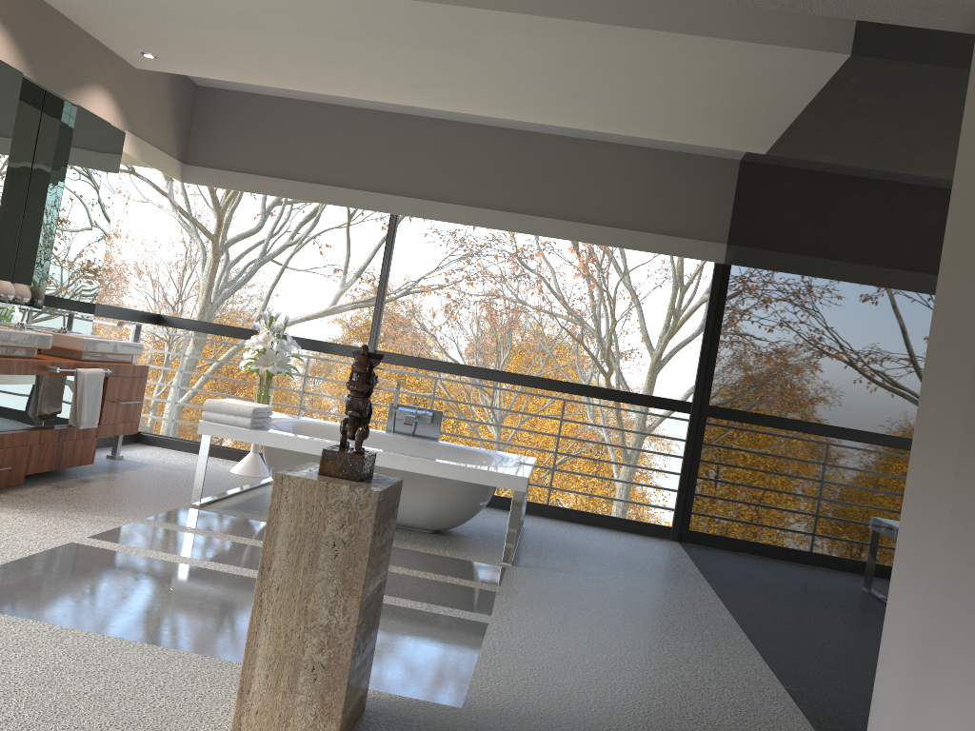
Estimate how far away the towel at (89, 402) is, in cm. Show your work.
Edge pixels: (91, 368), (82, 429)
True span ≈ 36.9 cm
Apparent span = sqrt((91 - 82)^2 + (429 - 368)^2) = 62 px
Focal length ≈ 840 px
Distance = focal length * true span / apparent span = 840 * 36.9 / 62 = 499.9 cm
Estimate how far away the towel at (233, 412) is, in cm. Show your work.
Edge pixels: (203, 408), (271, 418)
True span ≈ 41.2 cm
Apparent span = sqrt((271 - 203)^2 + (418 - 408)^2) = 69 px
Distance = focal length * true span / apparent span = 840 * 41.2 / 69 = 501.6 cm
